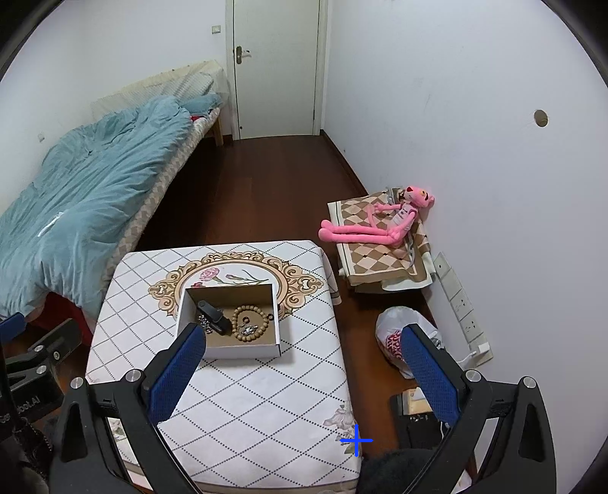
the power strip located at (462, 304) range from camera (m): 0.662
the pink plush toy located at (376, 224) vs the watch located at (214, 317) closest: watch
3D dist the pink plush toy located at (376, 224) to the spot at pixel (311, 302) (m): 0.640
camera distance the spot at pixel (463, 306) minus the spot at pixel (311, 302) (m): 0.180
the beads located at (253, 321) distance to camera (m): 0.445
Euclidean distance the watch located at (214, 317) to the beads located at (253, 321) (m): 0.082
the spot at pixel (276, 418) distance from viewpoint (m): 0.325
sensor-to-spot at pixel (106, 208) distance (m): 0.508
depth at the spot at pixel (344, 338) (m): 0.881
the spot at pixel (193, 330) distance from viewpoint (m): 0.098
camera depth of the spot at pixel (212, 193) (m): 1.519
